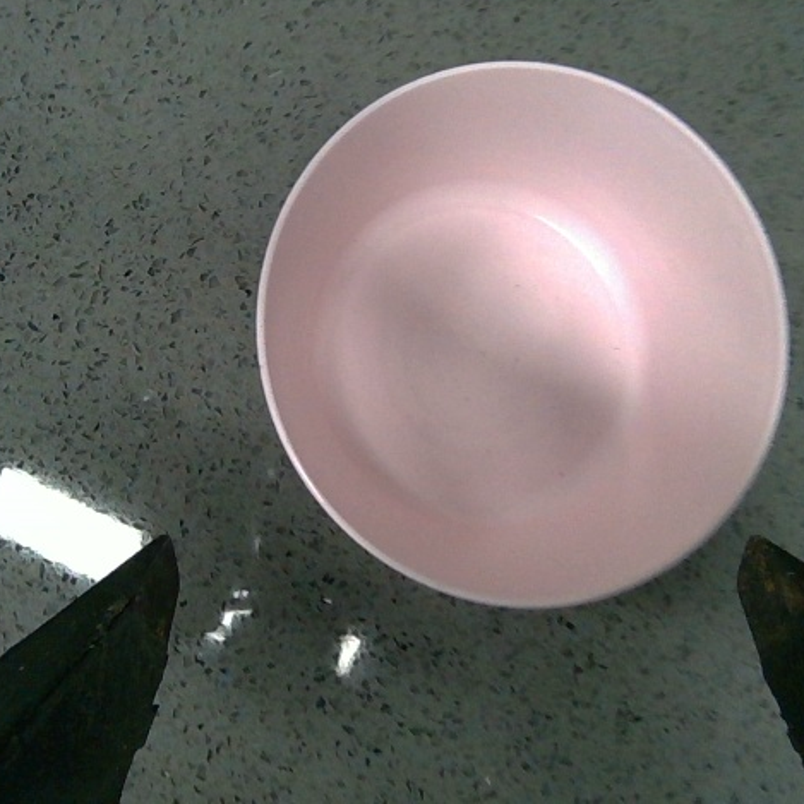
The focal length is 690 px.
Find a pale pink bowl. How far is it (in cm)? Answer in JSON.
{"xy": [523, 331], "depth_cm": 19.3}
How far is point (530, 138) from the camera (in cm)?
17.0
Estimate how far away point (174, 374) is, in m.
0.178
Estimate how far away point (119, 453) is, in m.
0.174
